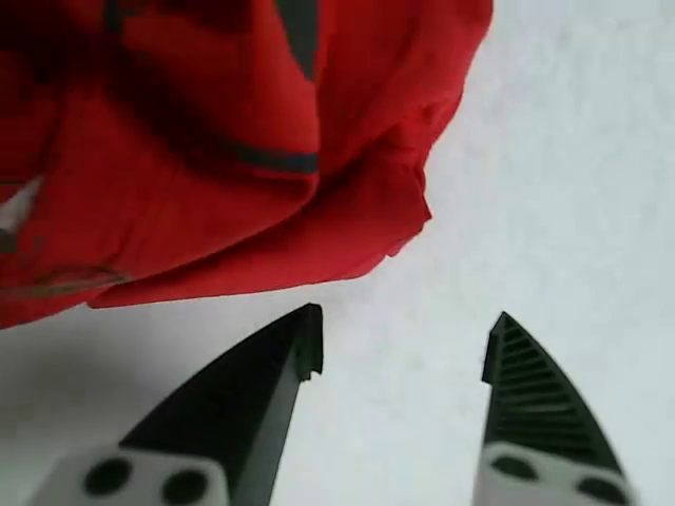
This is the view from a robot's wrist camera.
depth excess of point (546,59) over point (192,389): 6.0 centimetres
depth excess of point (583,302) over the red shirt seen at (190,158): 3.6 centimetres
point (397,411) distance from lens: 18.6 centimetres
depth to point (310,422): 18.6 centimetres
distance camera to point (476,64): 15.5 centimetres
depth to point (36,386): 17.7 centimetres
3D distance between point (36,386) and the red shirt seen at (190,158): 10.9 centimetres
3D dist point (192,389) to point (583,302): 14.6 centimetres
